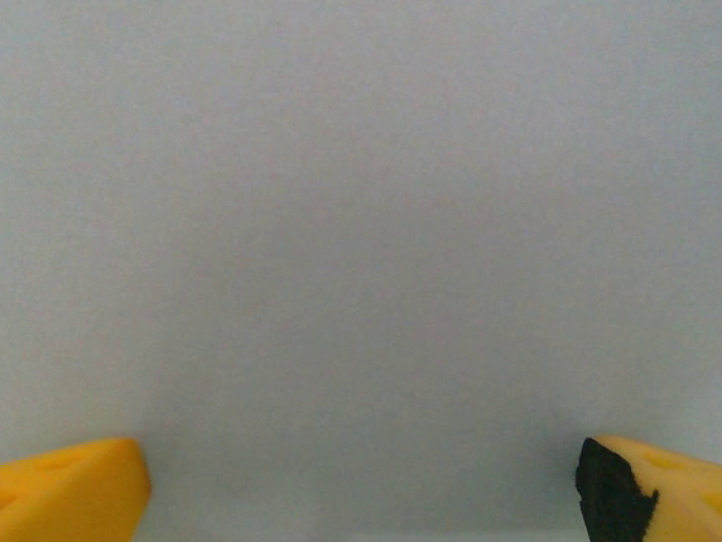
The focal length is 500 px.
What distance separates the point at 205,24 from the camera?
0.09 metres

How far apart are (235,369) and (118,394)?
2.3 cm

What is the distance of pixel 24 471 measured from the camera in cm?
7.6

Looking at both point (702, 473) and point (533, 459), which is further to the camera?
point (533, 459)

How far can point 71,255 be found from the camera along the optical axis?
0.289ft

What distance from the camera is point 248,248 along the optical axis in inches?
3.50

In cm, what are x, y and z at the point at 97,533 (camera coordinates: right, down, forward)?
(-4.3, 4.3, 8.0)

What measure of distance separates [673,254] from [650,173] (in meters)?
0.01

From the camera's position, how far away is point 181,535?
0.09m

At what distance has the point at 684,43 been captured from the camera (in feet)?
0.29

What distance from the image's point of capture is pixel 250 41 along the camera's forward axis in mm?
85

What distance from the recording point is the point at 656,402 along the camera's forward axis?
94mm

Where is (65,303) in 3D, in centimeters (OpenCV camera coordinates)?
(-5.4, 0.6, 8.9)

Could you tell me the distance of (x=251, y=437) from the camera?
0.09 metres

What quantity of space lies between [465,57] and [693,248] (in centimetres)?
5.4

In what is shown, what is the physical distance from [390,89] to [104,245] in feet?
0.19

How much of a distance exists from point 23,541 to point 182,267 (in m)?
0.05

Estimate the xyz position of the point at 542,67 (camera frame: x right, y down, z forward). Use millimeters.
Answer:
(32, -35, 87)

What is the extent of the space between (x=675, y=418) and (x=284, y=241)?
8.1 cm
